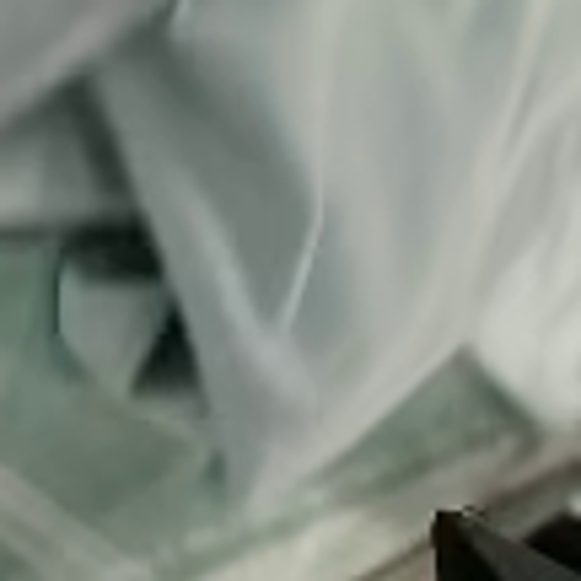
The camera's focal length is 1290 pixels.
How far apart, point to point, are pixel column 196, row 443 and pixel column 309, row 400 (meters)? -> 0.037
Length of the straight line joining pixel column 320, row 373 and pixel column 271, row 34 (meters)? -> 0.114
How far does the camera sit from pixel column 174, row 438 (meters)? -> 0.355
Checking: how far is pixel column 78, row 8 from my camera right now (meters)? -> 0.254
Pixel column 207, row 51 and pixel column 78, row 8: distance (meters)? -> 0.045
Pixel column 196, row 443 is how far from the camera (meters)? -> 0.367
Is pixel column 320, row 373 farther from the camera than pixel column 271, row 34, or is it the other way around? -> pixel column 320, row 373
